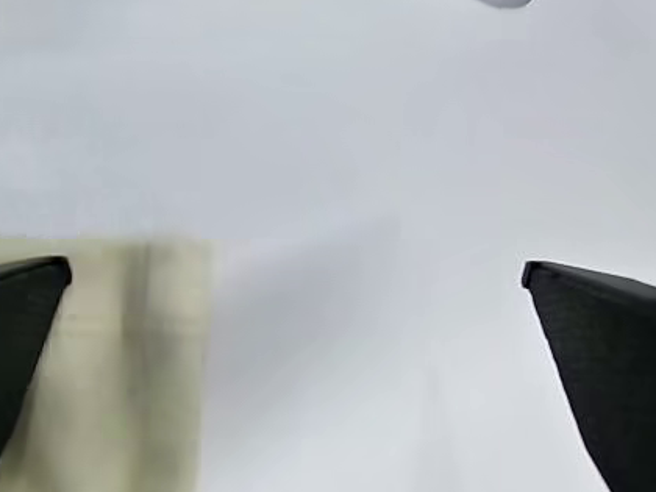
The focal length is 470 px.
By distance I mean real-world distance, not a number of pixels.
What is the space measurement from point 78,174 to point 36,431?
55mm

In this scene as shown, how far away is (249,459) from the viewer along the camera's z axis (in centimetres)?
10.8

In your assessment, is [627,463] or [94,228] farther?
[94,228]

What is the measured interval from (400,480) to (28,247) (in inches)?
4.19

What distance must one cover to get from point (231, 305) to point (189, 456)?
34 mm

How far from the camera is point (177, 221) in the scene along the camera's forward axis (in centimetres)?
11.4

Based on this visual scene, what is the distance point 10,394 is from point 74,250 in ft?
0.110

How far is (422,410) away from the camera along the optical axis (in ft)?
0.441

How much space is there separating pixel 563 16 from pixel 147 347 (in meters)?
0.234

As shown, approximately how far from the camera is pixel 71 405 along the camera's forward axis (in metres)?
0.093

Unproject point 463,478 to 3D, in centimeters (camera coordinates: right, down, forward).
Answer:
(3.7, 6.4, 13.4)

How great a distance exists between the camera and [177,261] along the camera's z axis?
0.365 feet

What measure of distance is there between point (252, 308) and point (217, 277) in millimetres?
12

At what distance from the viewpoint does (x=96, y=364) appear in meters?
0.097

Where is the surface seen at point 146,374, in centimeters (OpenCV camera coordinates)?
(-3.9, 2.8, 10.1)

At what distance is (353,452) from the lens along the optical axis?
122 millimetres

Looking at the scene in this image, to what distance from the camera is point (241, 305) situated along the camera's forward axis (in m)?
0.117

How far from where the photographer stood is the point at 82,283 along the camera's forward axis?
0.328ft

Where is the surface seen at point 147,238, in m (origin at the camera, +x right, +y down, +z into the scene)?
(-0.043, -0.002, 0.110)

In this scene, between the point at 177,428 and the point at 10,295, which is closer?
the point at 10,295

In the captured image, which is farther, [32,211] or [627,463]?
[32,211]
